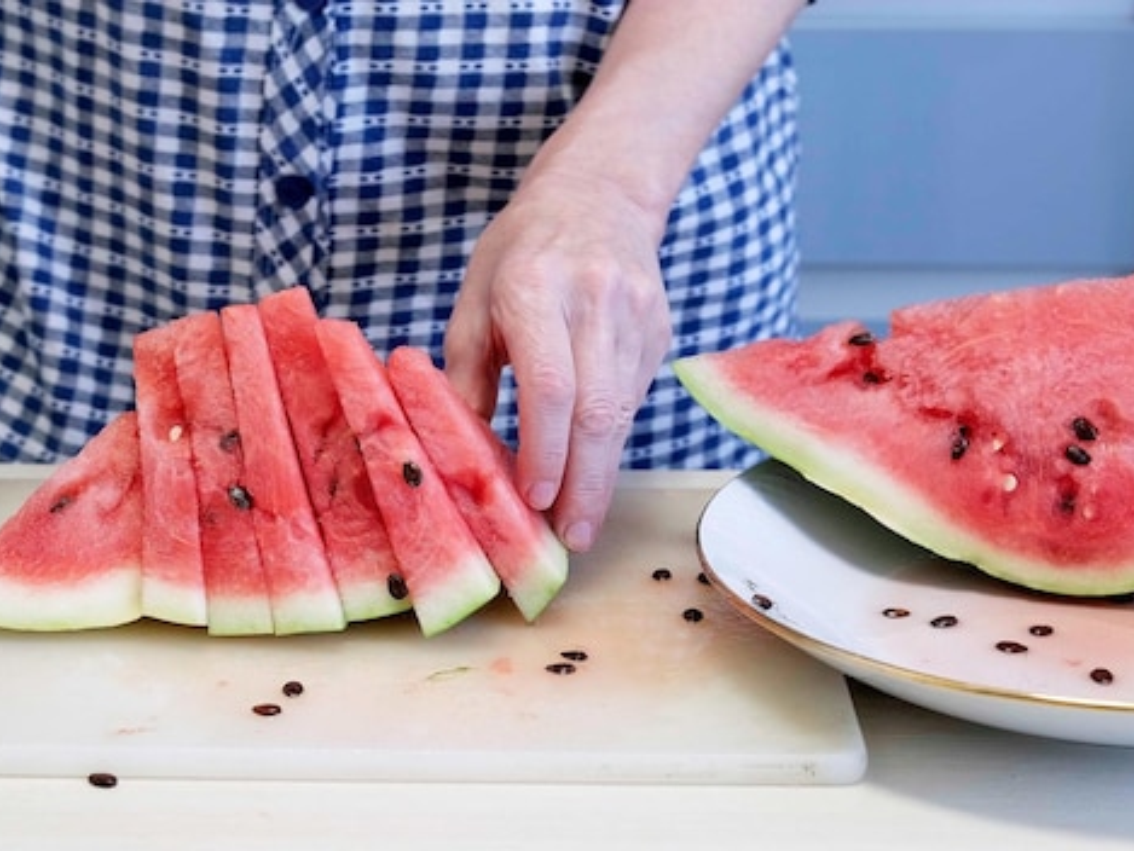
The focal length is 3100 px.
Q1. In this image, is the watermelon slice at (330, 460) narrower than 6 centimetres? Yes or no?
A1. yes

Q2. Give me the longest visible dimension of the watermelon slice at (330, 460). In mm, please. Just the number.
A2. 145

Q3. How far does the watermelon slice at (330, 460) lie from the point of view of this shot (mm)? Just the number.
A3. 1335

